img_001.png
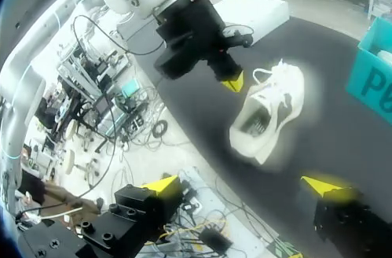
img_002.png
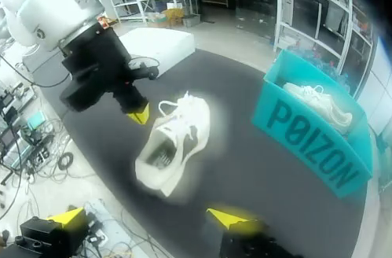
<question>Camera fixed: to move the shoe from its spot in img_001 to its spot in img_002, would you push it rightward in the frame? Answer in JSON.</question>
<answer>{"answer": "no"}</answer>
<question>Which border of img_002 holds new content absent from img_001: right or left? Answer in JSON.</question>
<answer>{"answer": "right"}</answer>
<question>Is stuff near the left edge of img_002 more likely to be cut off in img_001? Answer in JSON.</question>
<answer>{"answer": "no"}</answer>
